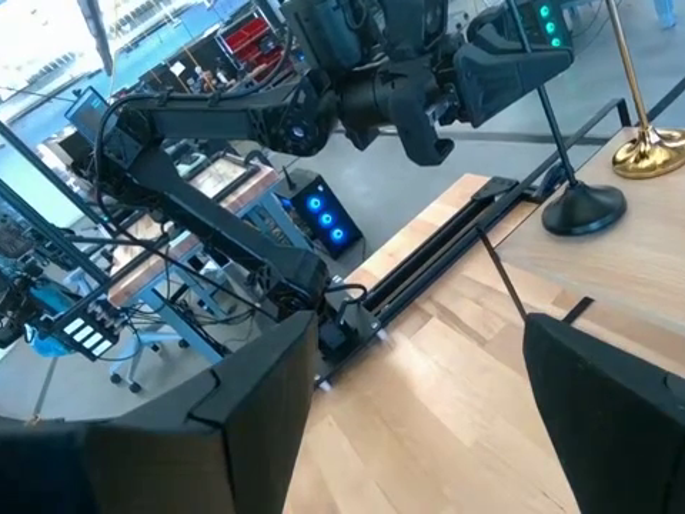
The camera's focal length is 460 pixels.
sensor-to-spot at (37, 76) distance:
4.2 m
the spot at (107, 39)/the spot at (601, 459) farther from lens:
the spot at (107, 39)
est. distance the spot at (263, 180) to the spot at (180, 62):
3.3 m
